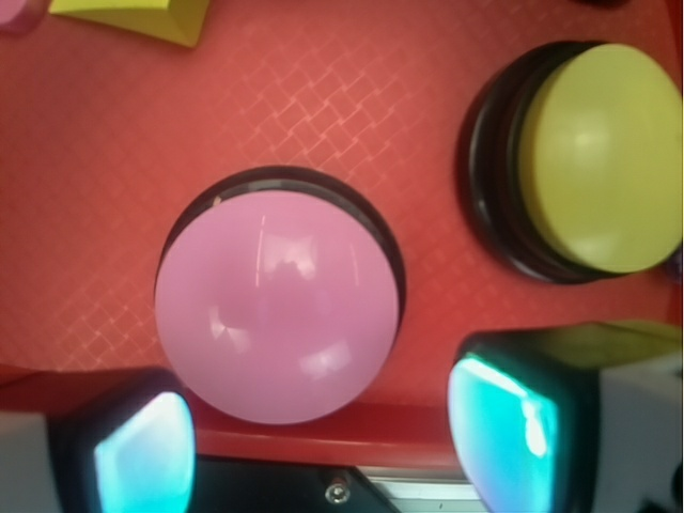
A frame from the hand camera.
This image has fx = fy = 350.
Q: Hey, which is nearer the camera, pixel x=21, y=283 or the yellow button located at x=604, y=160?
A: That's the yellow button located at x=604, y=160.
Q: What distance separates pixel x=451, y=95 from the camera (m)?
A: 0.125 m.
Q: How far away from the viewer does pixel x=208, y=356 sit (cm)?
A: The camera is 10.2 cm from pixel x=208, y=356.
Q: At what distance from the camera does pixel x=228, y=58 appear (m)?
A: Maybe 0.120 m.
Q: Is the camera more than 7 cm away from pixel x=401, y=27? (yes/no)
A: yes
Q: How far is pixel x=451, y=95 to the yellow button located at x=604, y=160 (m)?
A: Looks like 0.055 m.
